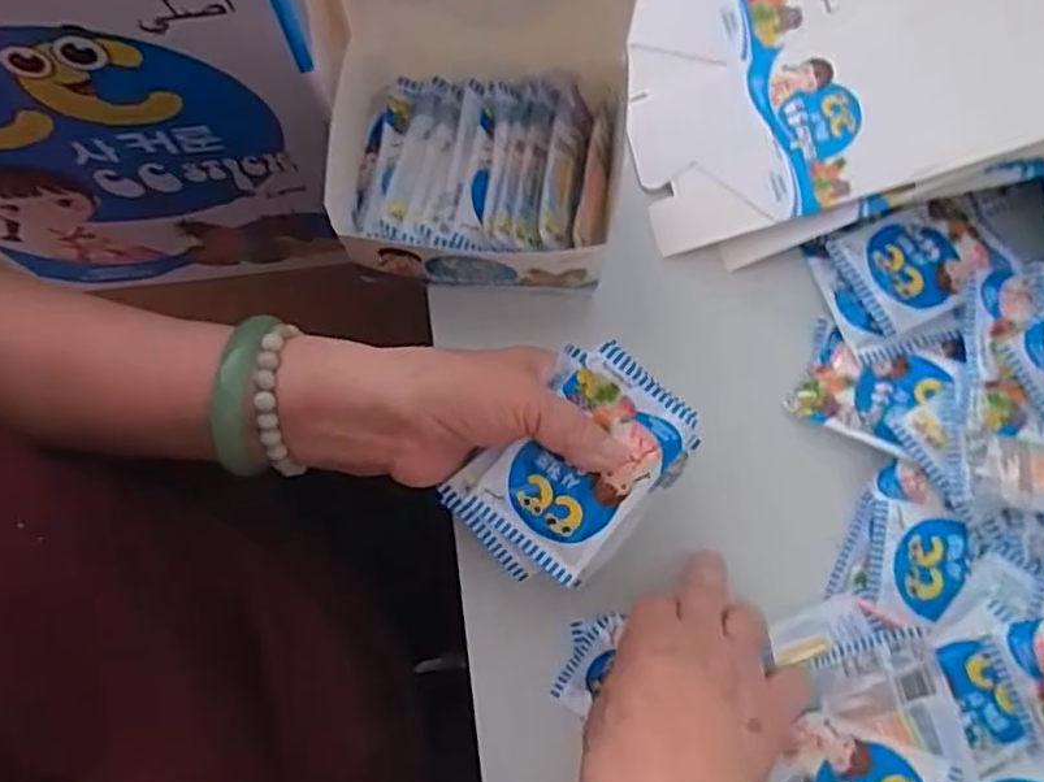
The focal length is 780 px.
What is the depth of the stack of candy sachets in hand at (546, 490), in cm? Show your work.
Endpoints: (654, 378), (495, 559)
Physical size ≈ 12.0 cm
Size in the image = √((654 − 495)² + (559 − 378)²) = 241 px
Distance from the camera = focal length × physical size ÷ size in the image = 780 × 12.0 ÷ 241 = 38.8 cm
